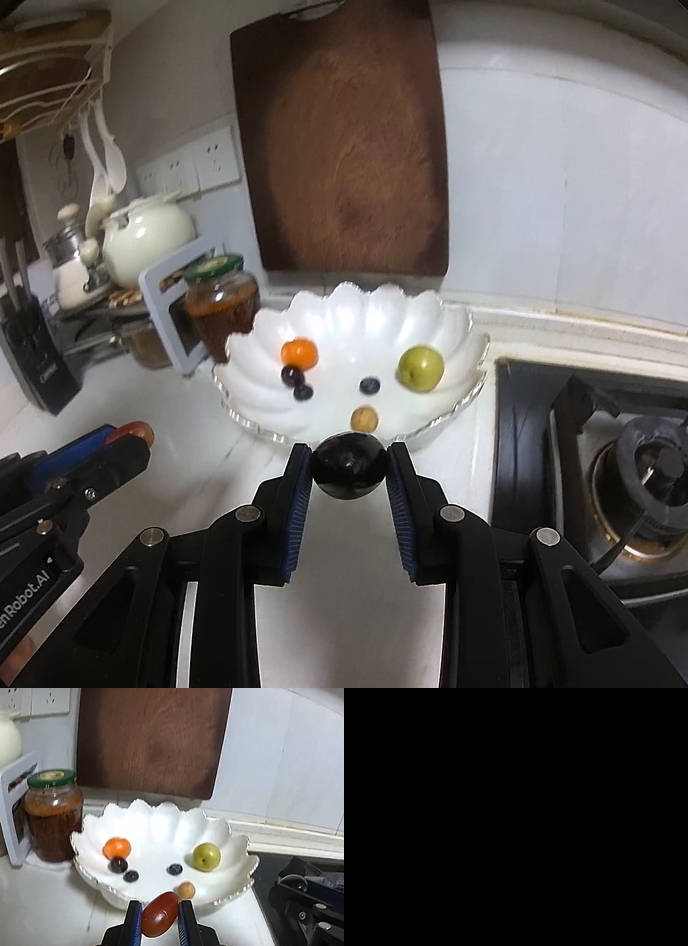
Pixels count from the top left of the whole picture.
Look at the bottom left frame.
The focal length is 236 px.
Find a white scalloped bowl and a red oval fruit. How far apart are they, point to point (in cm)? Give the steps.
White scalloped bowl: pixel (233, 851), depth ≈ 39.9 cm
Red oval fruit: pixel (159, 919), depth ≈ 11.5 cm
Offset across the image ≈ 13.3 cm
Depth offset = 39.9 - 11.5 = 28.4 cm
Total distance = √(offset across the image² + depth offset²) = √(13.3² + 28.4²) = 31.4 cm
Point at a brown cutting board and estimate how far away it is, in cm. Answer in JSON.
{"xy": [158, 702], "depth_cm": 35.3}
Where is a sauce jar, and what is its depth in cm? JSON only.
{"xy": [53, 816], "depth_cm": 32.8}
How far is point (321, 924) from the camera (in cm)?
8.9
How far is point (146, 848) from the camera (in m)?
0.438
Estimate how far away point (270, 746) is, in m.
0.419
